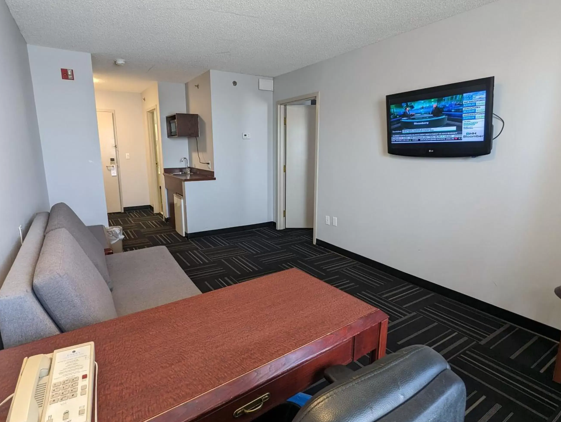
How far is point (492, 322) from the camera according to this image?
8.00 ft

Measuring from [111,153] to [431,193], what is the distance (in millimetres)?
5747

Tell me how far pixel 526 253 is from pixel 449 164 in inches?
34.5

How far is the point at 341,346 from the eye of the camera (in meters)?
1.05

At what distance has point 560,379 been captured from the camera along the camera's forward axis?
183cm

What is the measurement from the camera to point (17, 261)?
1269mm

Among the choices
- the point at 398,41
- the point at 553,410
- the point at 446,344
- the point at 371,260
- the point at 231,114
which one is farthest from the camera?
the point at 231,114

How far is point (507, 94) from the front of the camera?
2.25 metres

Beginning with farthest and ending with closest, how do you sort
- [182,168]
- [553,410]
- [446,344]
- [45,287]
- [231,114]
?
[182,168]
[231,114]
[446,344]
[553,410]
[45,287]

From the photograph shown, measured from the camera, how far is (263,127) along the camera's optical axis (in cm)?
476

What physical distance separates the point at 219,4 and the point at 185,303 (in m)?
2.17

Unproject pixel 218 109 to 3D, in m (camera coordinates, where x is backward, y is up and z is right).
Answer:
(-4.35, 1.49, -0.92)

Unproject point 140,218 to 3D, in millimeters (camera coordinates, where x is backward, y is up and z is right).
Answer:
(-5680, -147, -2676)

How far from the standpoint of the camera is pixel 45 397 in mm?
684

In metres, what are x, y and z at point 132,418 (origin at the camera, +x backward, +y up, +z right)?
(-0.68, -0.47, -0.33)

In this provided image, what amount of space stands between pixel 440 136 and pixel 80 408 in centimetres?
281

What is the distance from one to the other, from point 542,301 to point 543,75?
5.20ft

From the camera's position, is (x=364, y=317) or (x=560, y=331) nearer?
(x=364, y=317)

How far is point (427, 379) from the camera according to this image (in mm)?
609

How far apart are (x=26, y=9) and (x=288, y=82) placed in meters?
2.98

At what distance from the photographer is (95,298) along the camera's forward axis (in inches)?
50.8

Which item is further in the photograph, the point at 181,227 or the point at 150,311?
the point at 181,227

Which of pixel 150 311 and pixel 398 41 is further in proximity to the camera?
pixel 398 41
